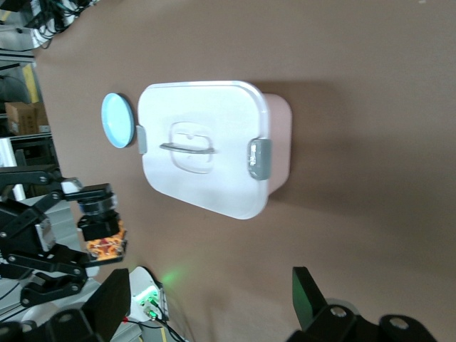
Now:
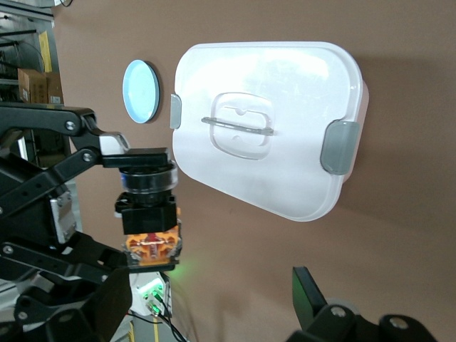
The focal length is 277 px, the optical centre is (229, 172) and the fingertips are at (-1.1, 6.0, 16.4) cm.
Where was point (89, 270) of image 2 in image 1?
[65, 267]
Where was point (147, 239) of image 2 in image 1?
[101, 243]
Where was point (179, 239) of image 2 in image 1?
[122, 241]
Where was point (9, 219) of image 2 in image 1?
[11, 239]
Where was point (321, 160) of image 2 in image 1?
[249, 170]
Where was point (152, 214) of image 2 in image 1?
[101, 226]
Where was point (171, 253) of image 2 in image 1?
[118, 250]
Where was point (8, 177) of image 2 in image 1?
[7, 214]
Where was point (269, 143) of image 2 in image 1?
[213, 160]
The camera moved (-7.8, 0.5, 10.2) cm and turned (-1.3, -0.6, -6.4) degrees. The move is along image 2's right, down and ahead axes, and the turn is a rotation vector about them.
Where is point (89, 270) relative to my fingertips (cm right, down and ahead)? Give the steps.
Match in image 1: (65, 267)
Lens distortion: small
With the camera's turn undone = (65, 267) rotated by (1.3, 0.6, 6.4) degrees = (61, 241)
Shift in y = 241 - 270 = -29 px
Pixels from centre = 241 - 172 = 69 px
Depth = (focal length * move down - pixels from centre * move ahead) / shift = (277 * 0.5 - 69 * 10.2) / (-29) = (138.5 - 703.8) / (-29) = -565.3 / (-29) = 19.5 cm
Right of the camera ≈ -10.0 cm
Down from the camera ≈ 7.0 cm
Offset = (right, down, depth) - fingertips = (-10.0, 7.0, 19.5) - (-1.1, 6.0, 16.4) = (-8.9, 1.0, 3.1) cm
Would the fingertips close on that exact spot? no
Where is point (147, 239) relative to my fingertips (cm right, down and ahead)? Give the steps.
Match in image 1: (101, 243)
Lens distortion: small
With the camera's turn undone = (101, 243) rotated by (1.3, 0.6, 6.4) degrees = (98, 222)
Shift in x = 98 - 147 = -49 px
Pixels from centre = 98 - 229 = -131 px
Depth = (focal length * move right - pixels from centre * move ahead) / shift = (277 * (-7.8) - (-131) * 10.2) / (-49) = (-2160.6 - (-1336.2)) / (-49) = -824.4 / (-49) = 16.8 cm
Right of the camera = (x - centre x) * depth / focal length = (147 - 229) * 16.8 / 277 = -5.0 cm
Down from the camera = (y - centre y) * depth / focal length = (239 - 172) * 16.8 / 277 = 4.1 cm
Offset = (right, down, depth) - fingertips = (-5.0, 4.1, 16.8) - (-1.1, 6.0, 16.4) = (-3.9, -1.9, 0.4) cm
Would the fingertips close on that exact spot? no
